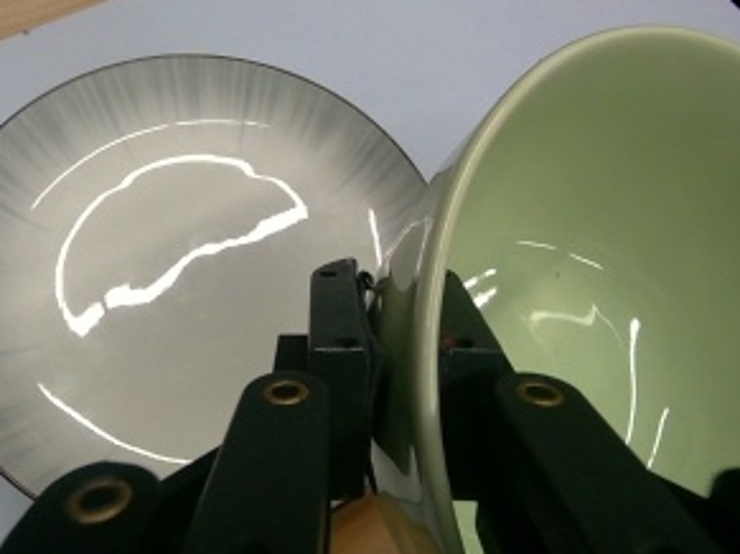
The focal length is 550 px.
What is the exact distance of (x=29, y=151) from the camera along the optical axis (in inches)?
7.51

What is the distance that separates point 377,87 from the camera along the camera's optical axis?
277 millimetres

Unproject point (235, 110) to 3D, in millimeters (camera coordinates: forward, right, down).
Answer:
(228, -57, -70)

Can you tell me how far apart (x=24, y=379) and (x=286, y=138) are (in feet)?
0.445

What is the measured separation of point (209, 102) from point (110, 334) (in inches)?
4.00

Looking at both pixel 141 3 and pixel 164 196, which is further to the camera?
pixel 141 3

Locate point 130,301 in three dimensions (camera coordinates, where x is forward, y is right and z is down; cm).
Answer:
(19.9, -8.9, 0.9)

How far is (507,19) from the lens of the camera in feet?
1.077

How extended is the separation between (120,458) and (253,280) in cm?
8.0

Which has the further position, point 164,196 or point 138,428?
point 164,196

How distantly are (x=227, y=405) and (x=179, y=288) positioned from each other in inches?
1.89

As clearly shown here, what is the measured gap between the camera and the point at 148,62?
8.30 inches

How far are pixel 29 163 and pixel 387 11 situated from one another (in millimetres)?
201

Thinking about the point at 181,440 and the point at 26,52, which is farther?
the point at 26,52

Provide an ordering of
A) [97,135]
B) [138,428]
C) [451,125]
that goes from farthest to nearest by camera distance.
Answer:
[451,125], [97,135], [138,428]

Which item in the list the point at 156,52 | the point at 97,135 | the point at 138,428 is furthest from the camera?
the point at 156,52

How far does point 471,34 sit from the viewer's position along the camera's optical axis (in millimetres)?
313

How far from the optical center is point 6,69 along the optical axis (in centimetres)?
22.0

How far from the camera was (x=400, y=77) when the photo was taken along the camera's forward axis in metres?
0.284

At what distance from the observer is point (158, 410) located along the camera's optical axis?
0.189m

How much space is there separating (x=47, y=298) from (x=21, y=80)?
10.2 centimetres

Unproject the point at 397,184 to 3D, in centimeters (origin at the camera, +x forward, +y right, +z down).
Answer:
(23.0, 1.1, -3.8)

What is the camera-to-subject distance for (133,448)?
0.594 ft
